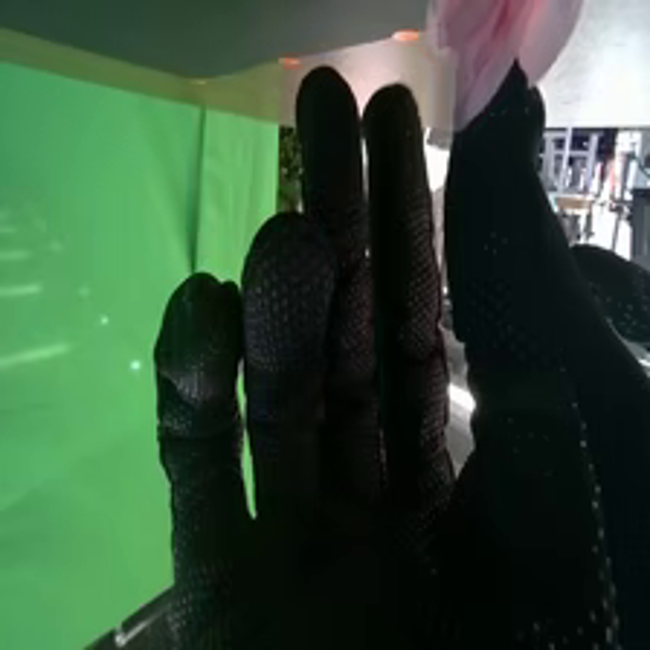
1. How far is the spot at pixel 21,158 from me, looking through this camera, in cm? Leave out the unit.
82.8
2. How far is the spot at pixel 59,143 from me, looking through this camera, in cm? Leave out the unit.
86.9
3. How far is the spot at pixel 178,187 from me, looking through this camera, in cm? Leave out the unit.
110.8
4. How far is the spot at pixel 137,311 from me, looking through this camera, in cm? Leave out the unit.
106.4
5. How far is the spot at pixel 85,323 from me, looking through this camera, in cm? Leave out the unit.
96.7
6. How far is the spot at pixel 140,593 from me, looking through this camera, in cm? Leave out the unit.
121.2
